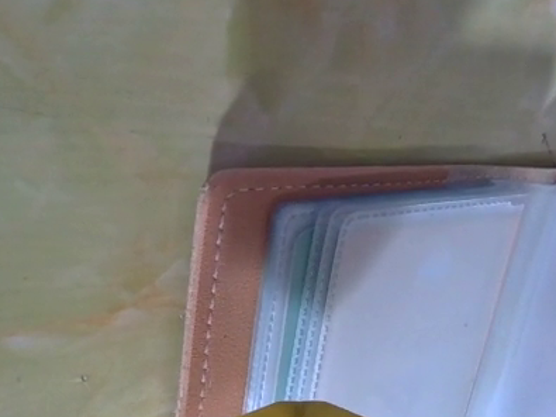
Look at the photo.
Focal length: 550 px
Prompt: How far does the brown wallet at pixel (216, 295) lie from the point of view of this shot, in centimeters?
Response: Close to 9.3 cm.

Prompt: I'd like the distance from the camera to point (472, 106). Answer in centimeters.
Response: About 12.2 cm from the camera.

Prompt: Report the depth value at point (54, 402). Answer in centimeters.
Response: Approximately 9.0 cm.

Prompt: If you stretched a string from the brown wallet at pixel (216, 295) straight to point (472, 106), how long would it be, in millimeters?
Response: They're about 71 mm apart.

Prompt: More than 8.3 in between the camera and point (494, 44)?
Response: nope

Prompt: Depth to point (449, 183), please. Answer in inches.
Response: Somewhere near 4.7 in.

